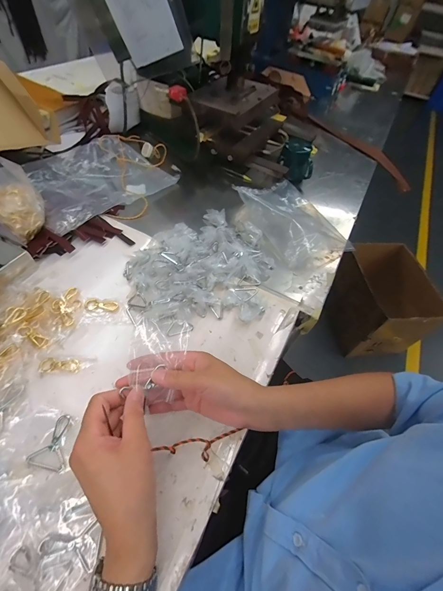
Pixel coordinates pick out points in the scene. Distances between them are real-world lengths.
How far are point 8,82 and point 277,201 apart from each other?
72.4cm

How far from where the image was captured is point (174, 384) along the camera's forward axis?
33.6 cm

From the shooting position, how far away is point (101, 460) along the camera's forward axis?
26.4 cm

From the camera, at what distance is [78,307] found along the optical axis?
483mm

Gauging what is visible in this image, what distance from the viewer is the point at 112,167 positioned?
0.730m

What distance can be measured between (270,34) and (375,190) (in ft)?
2.745

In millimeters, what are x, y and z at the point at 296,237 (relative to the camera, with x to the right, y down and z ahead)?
(168, -130, 615)

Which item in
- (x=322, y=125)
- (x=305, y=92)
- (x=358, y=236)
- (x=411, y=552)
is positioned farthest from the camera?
(x=358, y=236)

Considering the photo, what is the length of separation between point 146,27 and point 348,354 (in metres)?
1.356

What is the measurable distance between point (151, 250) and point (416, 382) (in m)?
0.506

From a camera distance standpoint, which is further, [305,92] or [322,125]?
[305,92]

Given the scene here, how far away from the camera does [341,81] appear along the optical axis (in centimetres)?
128.7

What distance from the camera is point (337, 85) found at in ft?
4.213

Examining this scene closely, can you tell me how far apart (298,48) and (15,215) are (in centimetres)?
137.7

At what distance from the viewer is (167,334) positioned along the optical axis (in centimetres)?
46.8

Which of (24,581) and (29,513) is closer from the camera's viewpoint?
(24,581)

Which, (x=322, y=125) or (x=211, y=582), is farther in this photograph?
(x=322, y=125)

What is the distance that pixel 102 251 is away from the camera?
1.879ft

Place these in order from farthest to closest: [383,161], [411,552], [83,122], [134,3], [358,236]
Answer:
[358,236]
[383,161]
[83,122]
[134,3]
[411,552]

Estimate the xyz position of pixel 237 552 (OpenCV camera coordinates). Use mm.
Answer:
(21, 341, 362)

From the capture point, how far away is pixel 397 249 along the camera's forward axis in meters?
1.299

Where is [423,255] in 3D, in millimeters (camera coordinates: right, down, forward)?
(1223, -239, 1648)

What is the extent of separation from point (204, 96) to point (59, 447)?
812mm
